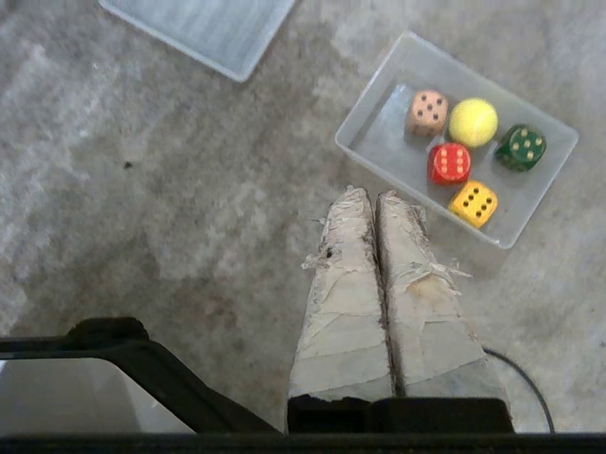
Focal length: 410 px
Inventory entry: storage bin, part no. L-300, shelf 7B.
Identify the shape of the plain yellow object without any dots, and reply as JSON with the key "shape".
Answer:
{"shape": "sphere"}
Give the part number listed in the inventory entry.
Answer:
Part no. L-300
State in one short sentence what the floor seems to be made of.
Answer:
The floor seems to be made of concrete.
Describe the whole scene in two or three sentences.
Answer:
A gripper with two fingers wrapped in worn, pale tape points at a translucent bin on a stained grey floor. The bin holds four dice, in tan, red, dark green and yellow, along with a yellow ball. Part of another translucent container is visible at the top of the photo.
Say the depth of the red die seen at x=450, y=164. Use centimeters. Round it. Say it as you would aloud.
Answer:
Fifty-two centimetres
